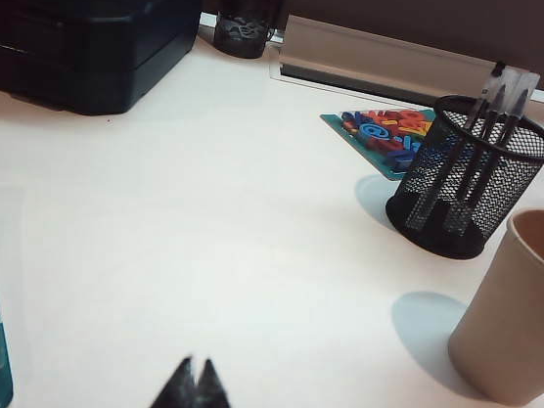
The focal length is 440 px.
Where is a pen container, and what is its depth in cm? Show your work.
Pixel: (462, 183)
Opposite edges: (431, 251), (496, 120)
Size in pixels = √((496 − 431)² + (251 − 120)²) = 146 px
True size ≈ 11.2 cm
Distance = focal length × true size ÷ size in pixels = 440 × 11.2 ÷ 146 = 33.8 cm
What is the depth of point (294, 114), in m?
0.50
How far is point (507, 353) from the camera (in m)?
0.23
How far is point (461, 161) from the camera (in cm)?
31.1
